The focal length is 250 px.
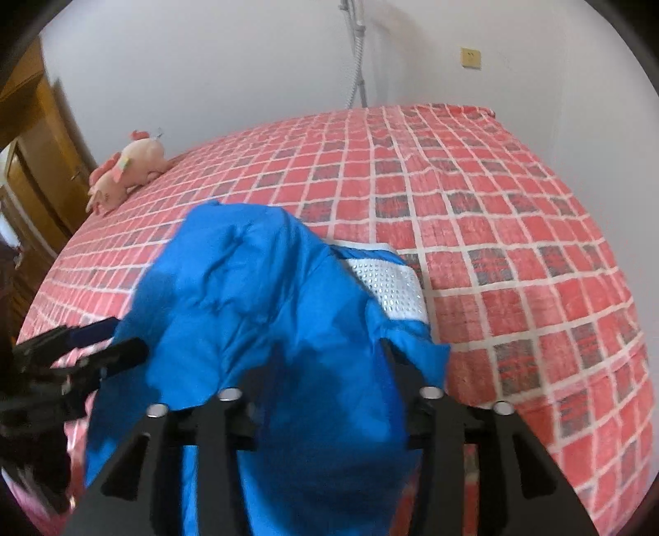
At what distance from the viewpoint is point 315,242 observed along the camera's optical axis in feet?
0.50

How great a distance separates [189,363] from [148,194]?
0.63 metres

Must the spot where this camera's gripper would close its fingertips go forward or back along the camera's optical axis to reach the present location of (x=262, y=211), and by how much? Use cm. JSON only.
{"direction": "forward", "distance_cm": 3.4}

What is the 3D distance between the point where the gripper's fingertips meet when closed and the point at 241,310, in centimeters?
5.2

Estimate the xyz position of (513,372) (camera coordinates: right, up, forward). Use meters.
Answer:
(0.145, -0.073, 0.148)

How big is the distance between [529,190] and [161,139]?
5.204ft

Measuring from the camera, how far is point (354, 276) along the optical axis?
0.15 metres

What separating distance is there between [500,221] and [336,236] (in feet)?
0.66

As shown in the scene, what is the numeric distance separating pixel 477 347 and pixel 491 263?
0.09 metres

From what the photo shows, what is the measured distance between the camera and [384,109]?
1.865 feet

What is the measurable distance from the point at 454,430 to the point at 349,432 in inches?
2.11

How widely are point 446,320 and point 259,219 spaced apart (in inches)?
6.43

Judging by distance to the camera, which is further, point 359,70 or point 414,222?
point 359,70

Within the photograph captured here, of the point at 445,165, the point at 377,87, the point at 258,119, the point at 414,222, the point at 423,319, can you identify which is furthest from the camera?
the point at 258,119

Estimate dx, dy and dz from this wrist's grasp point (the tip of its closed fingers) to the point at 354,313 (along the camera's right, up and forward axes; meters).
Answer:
(0.012, 0.019, 0.000)

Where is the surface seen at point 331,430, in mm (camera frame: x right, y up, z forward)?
(1, -66, 97)

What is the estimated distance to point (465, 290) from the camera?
0.20 meters

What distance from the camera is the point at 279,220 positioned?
0.502 ft

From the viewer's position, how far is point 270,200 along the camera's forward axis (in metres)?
0.35

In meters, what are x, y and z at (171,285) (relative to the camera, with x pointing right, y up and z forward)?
(-0.104, -0.004, 0.142)

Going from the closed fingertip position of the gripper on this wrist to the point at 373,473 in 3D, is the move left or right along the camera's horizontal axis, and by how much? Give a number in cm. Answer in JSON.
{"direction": "right", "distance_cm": 1.8}

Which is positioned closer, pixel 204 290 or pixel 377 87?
pixel 204 290

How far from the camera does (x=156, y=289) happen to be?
0.14 metres

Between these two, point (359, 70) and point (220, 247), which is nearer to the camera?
point (220, 247)

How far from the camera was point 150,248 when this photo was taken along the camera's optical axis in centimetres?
34.3

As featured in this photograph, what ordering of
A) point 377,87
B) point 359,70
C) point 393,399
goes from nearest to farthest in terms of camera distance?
point 393,399 < point 359,70 < point 377,87

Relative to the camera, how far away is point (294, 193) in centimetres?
34.6
